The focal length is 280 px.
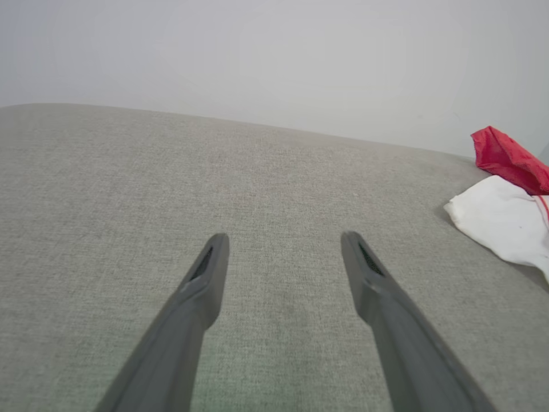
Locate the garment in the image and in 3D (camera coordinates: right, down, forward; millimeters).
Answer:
(545, 229), at (262, 23, 255)

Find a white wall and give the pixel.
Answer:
(265, 58)

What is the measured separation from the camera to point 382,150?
1.157 feet

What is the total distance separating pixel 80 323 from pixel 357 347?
148 mm

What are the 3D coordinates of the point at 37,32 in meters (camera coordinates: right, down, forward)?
(-0.355, -0.259, 0.411)

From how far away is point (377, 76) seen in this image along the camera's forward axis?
0.479 meters

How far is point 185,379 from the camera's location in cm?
6.7

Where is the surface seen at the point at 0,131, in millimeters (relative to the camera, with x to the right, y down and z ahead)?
(-286, -77, 292)

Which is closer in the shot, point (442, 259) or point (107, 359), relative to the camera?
point (107, 359)

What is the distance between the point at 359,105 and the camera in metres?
0.508

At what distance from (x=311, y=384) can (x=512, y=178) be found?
354mm

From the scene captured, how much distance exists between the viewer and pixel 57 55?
17.05 inches

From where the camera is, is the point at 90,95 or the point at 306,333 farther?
the point at 90,95

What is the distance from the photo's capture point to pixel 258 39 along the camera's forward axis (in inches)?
17.05

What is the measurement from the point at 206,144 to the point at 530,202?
35.4 cm

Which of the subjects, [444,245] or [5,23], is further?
[5,23]

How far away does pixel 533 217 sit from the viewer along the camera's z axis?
26.3cm

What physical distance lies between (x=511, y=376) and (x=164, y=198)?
10.13 inches

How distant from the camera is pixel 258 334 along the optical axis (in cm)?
15.5
